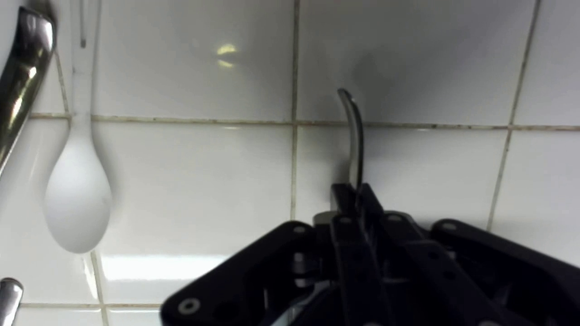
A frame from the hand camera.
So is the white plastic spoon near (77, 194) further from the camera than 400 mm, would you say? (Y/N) N
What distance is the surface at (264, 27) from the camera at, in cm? I'd estimate 15.4 cm.
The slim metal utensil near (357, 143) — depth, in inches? Somewhere near 6.6 in.
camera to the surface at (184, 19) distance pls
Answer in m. About 0.153 m from the camera.
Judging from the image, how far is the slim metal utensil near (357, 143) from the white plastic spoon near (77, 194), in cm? Just about 15.0 cm.
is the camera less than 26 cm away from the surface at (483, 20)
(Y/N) Y
